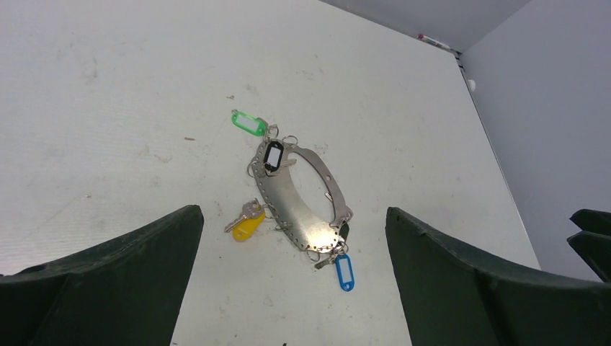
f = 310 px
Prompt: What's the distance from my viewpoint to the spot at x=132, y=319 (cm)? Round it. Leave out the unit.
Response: 9

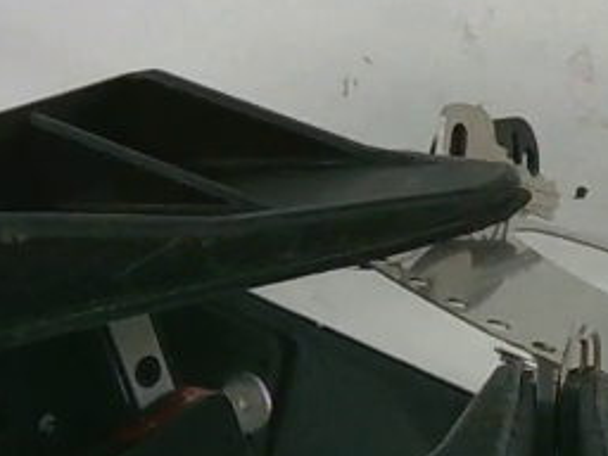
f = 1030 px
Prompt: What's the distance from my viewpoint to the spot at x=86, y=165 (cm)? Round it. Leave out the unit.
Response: 18

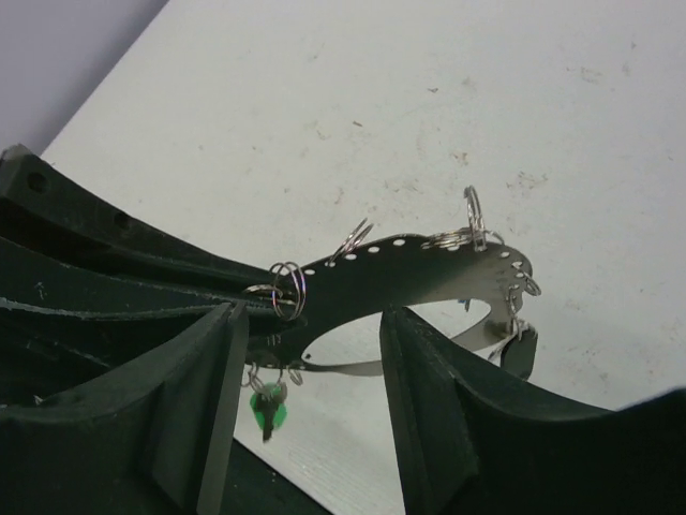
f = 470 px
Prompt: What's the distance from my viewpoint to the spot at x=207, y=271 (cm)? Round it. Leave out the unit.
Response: 18

